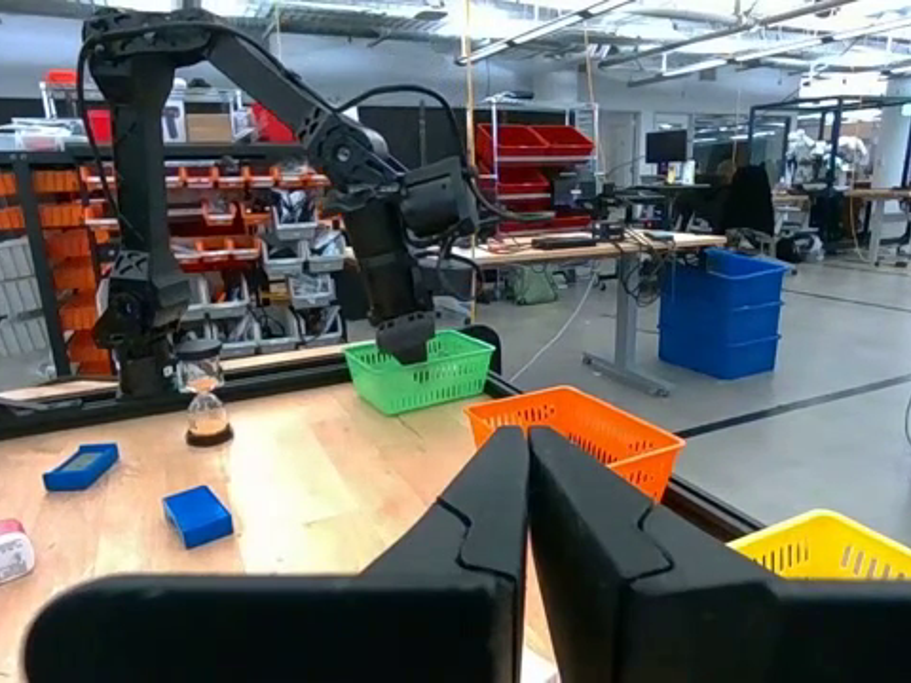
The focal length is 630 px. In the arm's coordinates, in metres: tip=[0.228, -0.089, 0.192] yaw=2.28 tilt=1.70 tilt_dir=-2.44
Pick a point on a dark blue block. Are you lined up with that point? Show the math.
Dark blue block: at (200, 518)
Going straight down, the gripper lands: below the picture
Offset right in the picture: about -0.212 m
Offset up in the picture: about 0.306 m
Picture right, in the arm's axes = (cos(yaw), sin(yaw)) = (cos(2.28), sin(2.28)) = (-0.651, 0.759)
Picture up, in the arm's axes = (-sin(yaw), cos(yaw)) = (-0.759, -0.651)
Move = offset right * picture right + offset up * picture up = -0.212 * (-0.651, 0.759) + 0.306 * (-0.759, -0.651) = (-0.094, -0.360) m
New position = tip + move = (0.228, -0.089) + (-0.094, -0.360) = (0.134, -0.449) m
Length of the move = sqrt((-0.094)^2 + (-0.360)^2) = 0.372 m
Lined up (within 0.02 m)? 0.372 >= 0.02, so no
